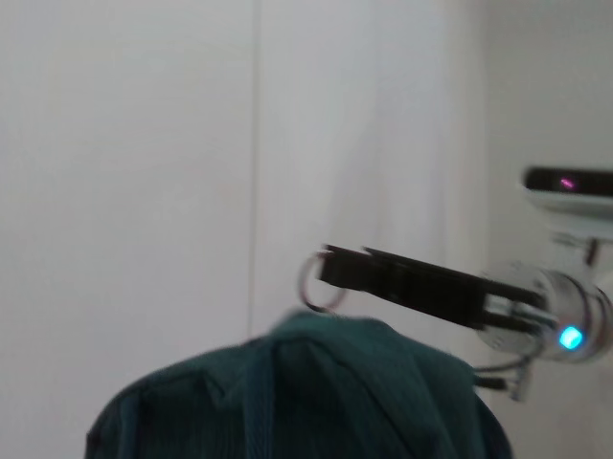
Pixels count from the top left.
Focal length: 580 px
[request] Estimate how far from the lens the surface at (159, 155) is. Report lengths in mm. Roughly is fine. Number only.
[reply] 575
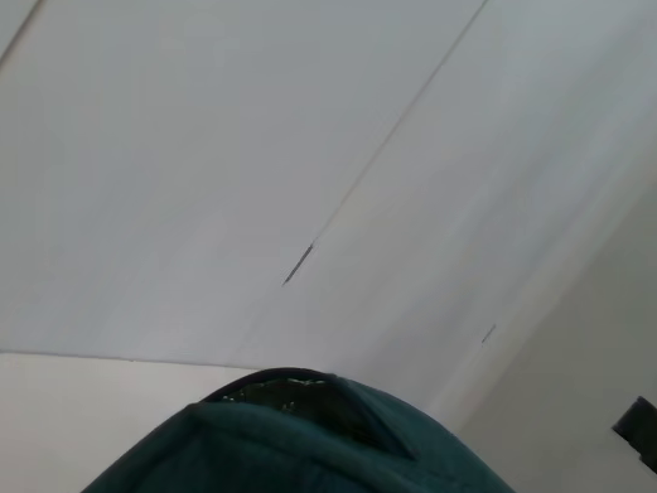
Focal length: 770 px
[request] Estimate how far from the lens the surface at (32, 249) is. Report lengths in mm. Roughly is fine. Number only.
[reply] 442
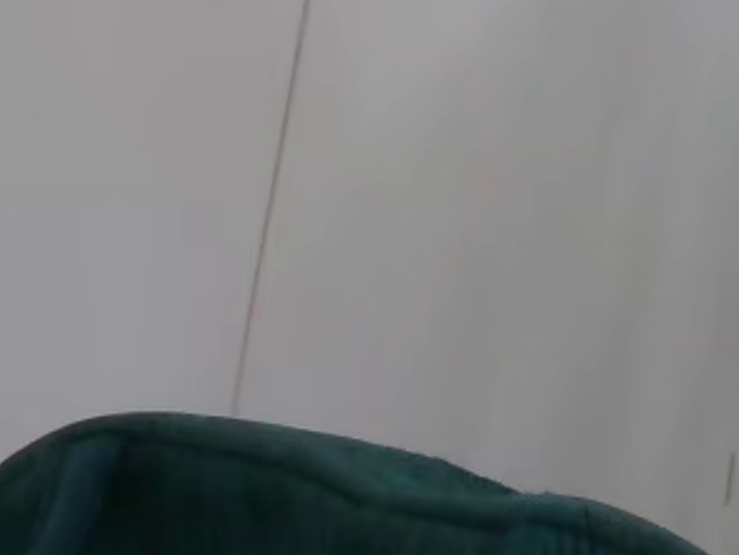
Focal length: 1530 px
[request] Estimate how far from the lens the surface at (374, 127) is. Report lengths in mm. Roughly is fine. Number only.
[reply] 725
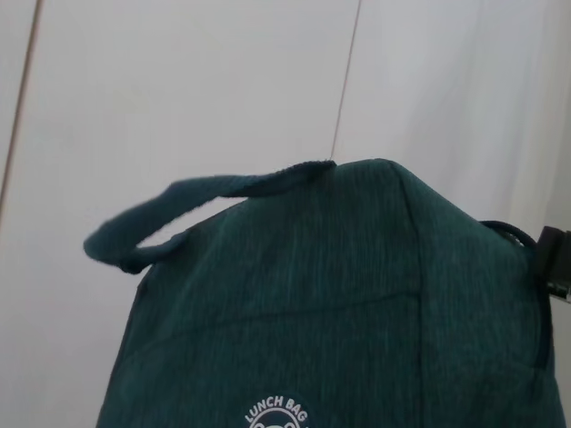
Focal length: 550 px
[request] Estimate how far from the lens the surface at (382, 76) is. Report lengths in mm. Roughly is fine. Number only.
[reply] 695
